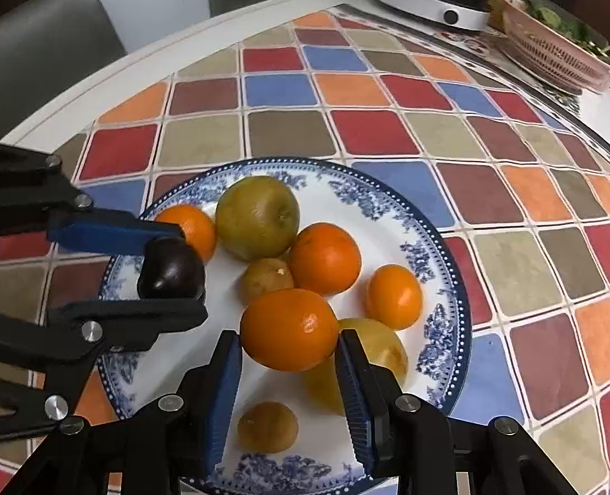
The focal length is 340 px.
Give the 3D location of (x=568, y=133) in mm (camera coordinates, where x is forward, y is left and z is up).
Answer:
(350, -374, 159)

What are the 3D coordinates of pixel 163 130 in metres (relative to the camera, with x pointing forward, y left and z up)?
(0.275, 0.127, 0.106)

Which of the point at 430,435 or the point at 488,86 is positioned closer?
the point at 430,435

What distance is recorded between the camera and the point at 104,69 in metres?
0.346

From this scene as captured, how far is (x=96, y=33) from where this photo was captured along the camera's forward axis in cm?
53.9

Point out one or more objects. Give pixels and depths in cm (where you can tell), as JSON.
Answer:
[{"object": "yellow fruit", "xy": [370, 348]}, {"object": "blue-and-white plate", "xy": [442, 254], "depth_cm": 20.4}]

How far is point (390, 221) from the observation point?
22.1 cm

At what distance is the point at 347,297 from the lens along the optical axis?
0.197 metres

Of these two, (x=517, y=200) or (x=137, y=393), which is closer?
(x=137, y=393)

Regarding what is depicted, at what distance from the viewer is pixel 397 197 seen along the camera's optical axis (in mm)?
227

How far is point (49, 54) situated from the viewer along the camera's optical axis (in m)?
0.487

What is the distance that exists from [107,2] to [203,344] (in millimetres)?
958

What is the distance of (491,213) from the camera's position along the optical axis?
247mm

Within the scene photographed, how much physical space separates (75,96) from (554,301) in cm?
53.2

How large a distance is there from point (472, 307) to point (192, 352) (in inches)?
6.86

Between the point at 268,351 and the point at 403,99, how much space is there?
1.026ft

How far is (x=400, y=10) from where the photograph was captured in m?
0.524

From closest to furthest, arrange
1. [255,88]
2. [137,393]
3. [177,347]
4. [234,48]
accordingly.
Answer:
1. [137,393]
2. [177,347]
3. [255,88]
4. [234,48]
